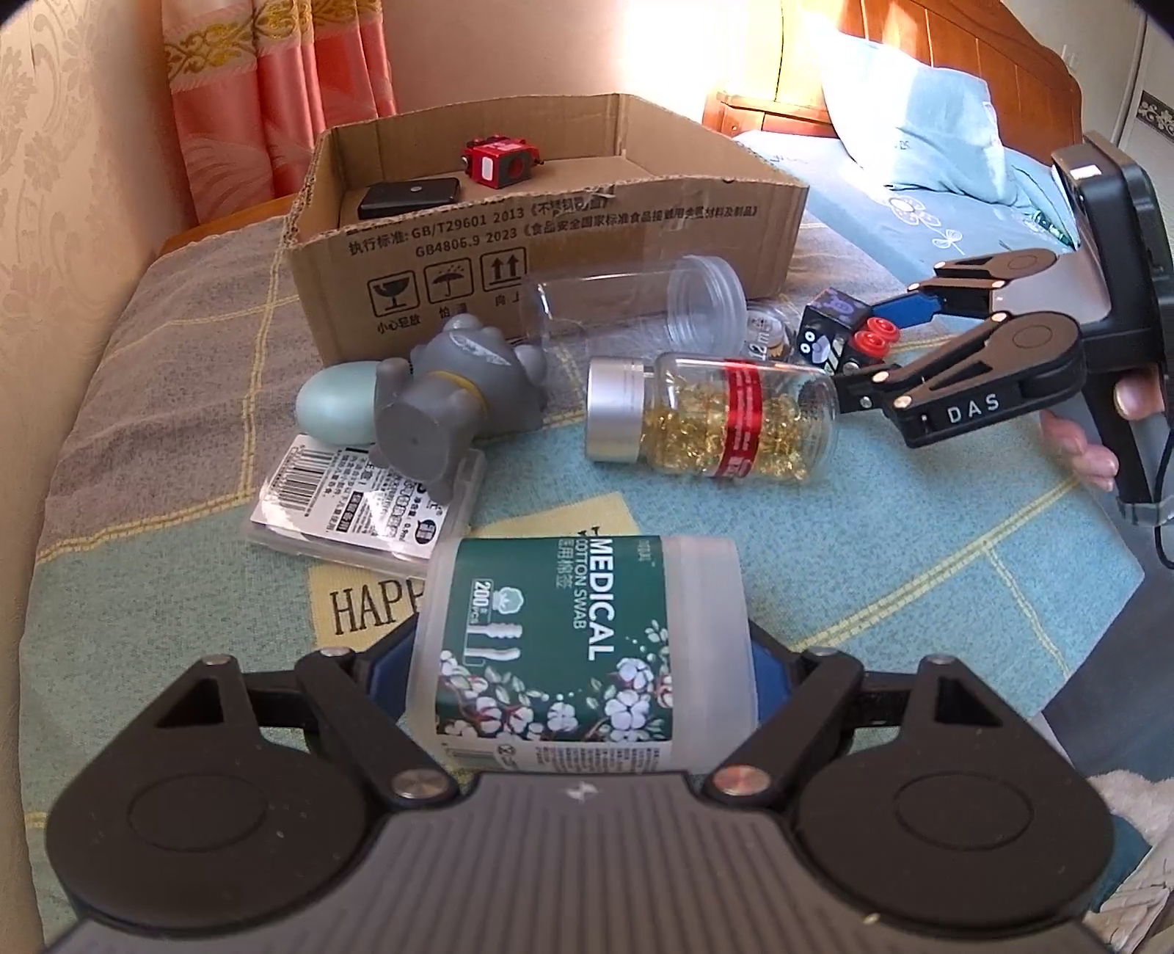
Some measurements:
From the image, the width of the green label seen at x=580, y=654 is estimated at 0.052 m.
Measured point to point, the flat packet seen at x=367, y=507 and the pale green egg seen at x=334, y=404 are 0.042 m apart.
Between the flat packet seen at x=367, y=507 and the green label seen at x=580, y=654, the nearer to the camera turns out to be the green label.
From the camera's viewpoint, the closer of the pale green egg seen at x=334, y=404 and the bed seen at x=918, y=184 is the pale green egg.
